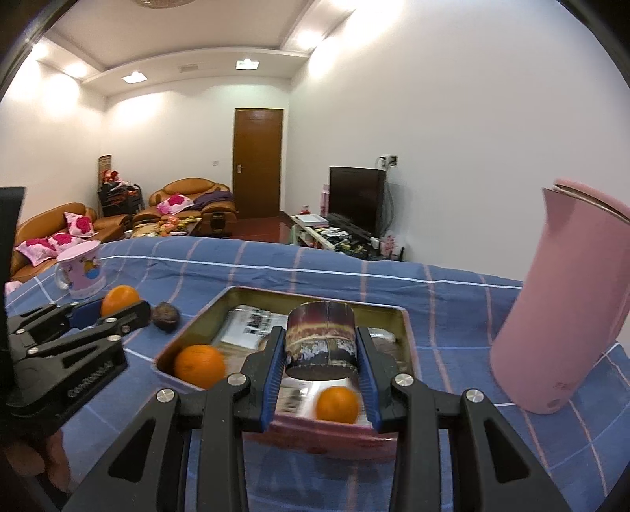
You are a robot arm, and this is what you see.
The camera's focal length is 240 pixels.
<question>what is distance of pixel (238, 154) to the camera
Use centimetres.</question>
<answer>roughly 379.7 centimetres</answer>
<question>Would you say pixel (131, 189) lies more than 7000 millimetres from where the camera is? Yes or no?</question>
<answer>no</answer>
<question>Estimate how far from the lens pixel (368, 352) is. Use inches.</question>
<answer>roughly 3.7 inches</answer>
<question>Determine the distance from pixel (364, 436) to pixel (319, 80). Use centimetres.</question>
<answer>roughly 343.0 centimetres</answer>
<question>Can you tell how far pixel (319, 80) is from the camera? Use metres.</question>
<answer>roughly 2.404 metres</answer>
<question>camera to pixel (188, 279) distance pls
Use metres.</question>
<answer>roughly 0.331 metres</answer>
